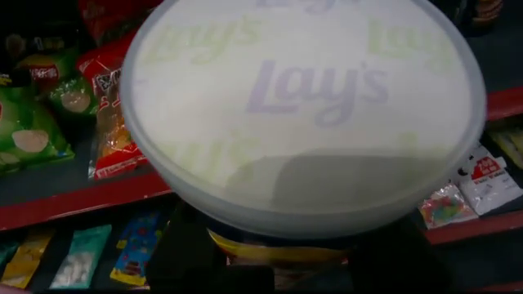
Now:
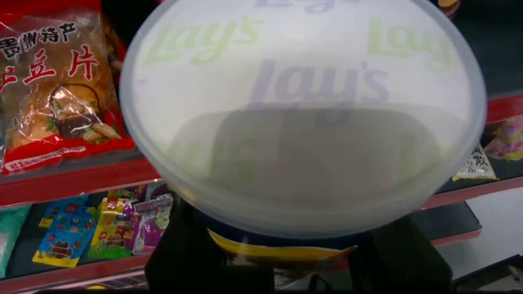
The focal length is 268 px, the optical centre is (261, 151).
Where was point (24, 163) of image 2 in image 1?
[109, 170]
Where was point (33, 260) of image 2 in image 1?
[111, 276]
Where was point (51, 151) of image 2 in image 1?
[129, 158]
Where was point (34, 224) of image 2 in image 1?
[113, 244]
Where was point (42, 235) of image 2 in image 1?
[118, 254]
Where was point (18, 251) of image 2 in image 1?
[100, 268]
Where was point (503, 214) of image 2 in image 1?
out of view
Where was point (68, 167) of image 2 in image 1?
[140, 172]
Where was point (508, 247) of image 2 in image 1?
out of view
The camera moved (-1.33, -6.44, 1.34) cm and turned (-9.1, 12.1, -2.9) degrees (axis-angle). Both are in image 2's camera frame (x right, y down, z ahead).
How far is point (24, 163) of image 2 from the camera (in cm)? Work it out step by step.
Same point in image 1: (109, 170)
Lens distortion: small
Corrected for the turn = (109, 170) rotated by (9.1, -12.1, 2.9) degrees = (22, 116)
Shift in y = 116 − 163 = -47 px
Pixels from centre = 116 − 151 = -35 px
Depth = (focal length × move down − pixels from centre × move ahead) / shift = (268 × (-6.44) − (-35) × 1.34) / (-47) = (-1725.92 − (-46.9)) / (-47) = -1679.02 / (-47) = 35.7 cm
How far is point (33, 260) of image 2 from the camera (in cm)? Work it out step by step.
Same point in image 1: (111, 276)
Lens distortion: small
Corrected for the turn = (111, 276) rotated by (9.1, -12.1, 2.9) degrees = (32, 233)
Shift in y = 233 − 260 = -27 px
Pixels from centre = 233 − 151 = 82 px
Depth = (focal length × move down − pixels from centre × move ahead) / shift = (268 × (-6.44) − 82 × 1.34) / (-27) = (-1725.92 − 109.88) / (-27) = -1835.8 / (-27) = 68.0 cm
